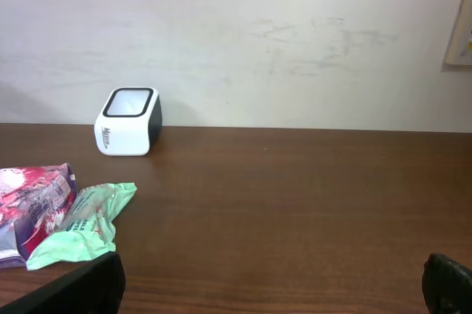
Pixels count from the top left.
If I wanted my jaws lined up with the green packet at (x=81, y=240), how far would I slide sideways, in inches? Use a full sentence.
The lateral move that lines the hand up with the green packet at (x=81, y=240) is 7.5 inches to the left.

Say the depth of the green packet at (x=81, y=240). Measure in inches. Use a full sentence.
The z-distance from the camera to the green packet at (x=81, y=240) is 11.6 inches.

